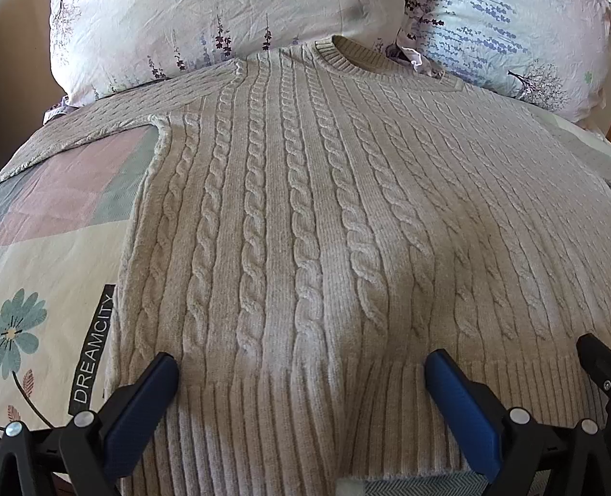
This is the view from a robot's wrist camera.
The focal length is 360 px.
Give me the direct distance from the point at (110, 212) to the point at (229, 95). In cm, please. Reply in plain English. The real-world distance between the point at (110, 212) and the point at (229, 95) is approximately 18.1 cm.
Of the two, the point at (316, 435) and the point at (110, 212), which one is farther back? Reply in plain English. Between the point at (316, 435) and the point at (110, 212), the object deeper in the scene is the point at (110, 212).
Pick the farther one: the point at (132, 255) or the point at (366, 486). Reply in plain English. Of the point at (132, 255) and the point at (366, 486), the more remote from the camera is the point at (132, 255).
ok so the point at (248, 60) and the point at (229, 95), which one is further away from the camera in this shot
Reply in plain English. Looking at the point at (248, 60) and the point at (229, 95), the one further back is the point at (248, 60).
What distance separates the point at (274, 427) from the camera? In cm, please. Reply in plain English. The estimated depth of the point at (274, 427) from the camera is 10.5 cm.
